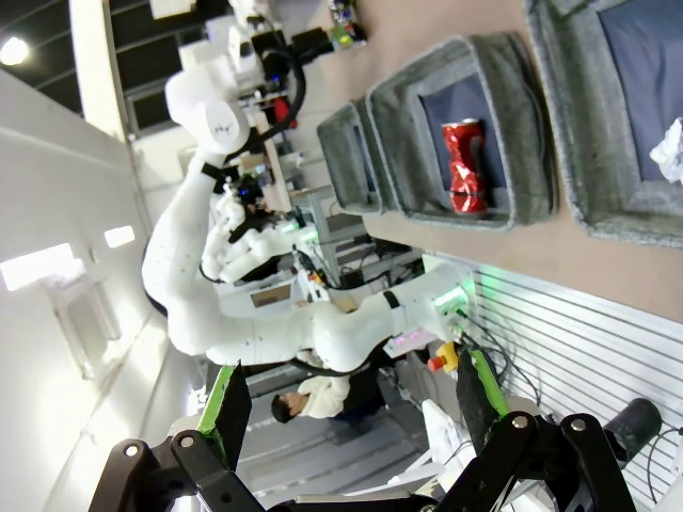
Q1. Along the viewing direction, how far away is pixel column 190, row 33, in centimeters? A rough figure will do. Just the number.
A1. 517

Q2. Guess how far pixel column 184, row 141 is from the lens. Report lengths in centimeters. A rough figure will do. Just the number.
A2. 554

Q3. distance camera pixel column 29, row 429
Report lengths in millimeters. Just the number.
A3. 1448

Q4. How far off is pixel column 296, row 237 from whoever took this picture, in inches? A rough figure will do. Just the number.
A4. 97

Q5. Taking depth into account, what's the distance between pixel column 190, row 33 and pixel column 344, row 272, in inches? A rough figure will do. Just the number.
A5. 205

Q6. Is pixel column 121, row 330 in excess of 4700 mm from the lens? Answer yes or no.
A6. no

